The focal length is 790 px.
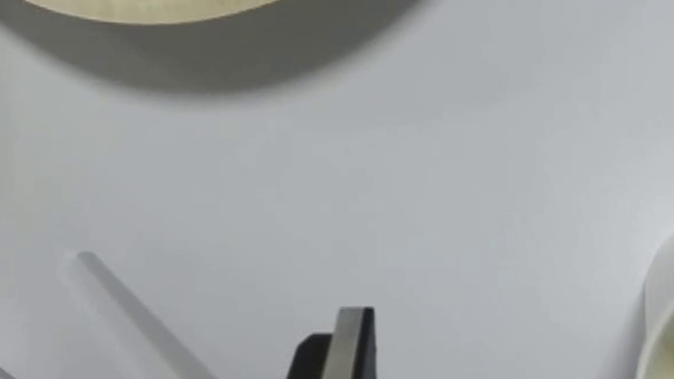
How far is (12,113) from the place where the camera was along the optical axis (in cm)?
30.5

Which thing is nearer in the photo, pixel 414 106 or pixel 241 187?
pixel 414 106

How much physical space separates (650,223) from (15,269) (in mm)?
233

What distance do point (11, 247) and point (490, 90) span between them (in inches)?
7.43

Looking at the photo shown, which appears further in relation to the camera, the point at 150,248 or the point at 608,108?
the point at 150,248

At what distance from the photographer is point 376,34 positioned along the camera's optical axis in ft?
0.873

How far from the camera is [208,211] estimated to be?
29.2cm

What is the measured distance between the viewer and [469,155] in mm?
265

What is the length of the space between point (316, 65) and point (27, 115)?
10.9 centimetres

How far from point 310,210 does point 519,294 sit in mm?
79

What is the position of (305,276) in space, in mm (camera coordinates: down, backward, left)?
(31, -287, 11)

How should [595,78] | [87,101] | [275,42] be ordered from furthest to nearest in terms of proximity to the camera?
[87,101] > [275,42] > [595,78]

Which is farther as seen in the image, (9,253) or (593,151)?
(9,253)

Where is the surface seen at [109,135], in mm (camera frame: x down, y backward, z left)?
(-19, -297, 80)

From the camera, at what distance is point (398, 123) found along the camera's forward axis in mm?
269

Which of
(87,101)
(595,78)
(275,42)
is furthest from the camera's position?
(87,101)

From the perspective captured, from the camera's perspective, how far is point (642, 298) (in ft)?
0.847

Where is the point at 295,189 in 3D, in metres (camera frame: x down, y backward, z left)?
(0.000, -0.282, 0.014)

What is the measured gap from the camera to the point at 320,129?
0.907ft

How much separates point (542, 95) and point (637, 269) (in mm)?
67

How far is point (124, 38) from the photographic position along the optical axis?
11.40 inches

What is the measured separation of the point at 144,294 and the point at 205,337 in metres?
0.028

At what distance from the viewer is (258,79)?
279mm
